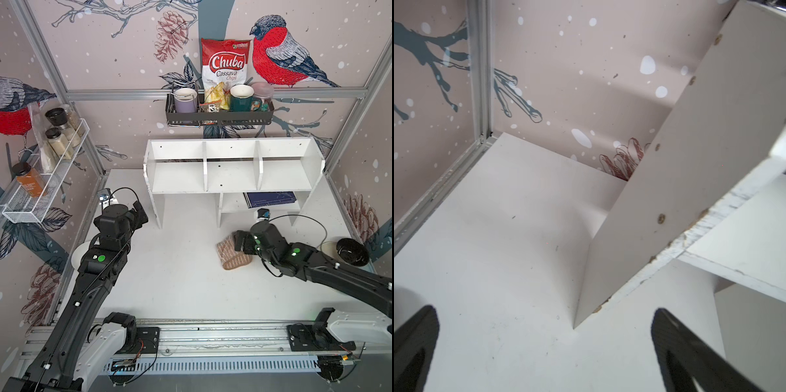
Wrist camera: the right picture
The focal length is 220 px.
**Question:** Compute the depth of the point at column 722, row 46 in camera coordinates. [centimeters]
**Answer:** roughly 19.4 cm

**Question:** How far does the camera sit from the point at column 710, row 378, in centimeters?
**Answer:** roughly 6.9 cm

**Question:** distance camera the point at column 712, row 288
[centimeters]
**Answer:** roughly 47.7 cm

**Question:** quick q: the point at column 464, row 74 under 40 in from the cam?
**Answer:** yep

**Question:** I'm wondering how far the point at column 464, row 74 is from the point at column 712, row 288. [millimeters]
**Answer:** roughly 654 mm

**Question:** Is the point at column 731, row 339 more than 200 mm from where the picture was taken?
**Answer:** yep

